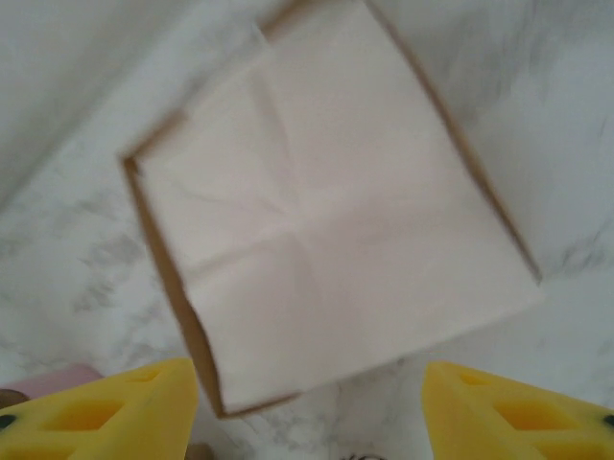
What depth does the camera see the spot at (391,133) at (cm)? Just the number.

21.2

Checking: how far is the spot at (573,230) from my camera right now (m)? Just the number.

0.214

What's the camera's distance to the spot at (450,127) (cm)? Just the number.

20.0

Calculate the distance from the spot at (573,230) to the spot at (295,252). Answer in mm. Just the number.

162

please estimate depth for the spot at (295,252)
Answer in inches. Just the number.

9.4

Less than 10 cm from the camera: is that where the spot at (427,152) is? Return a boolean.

false

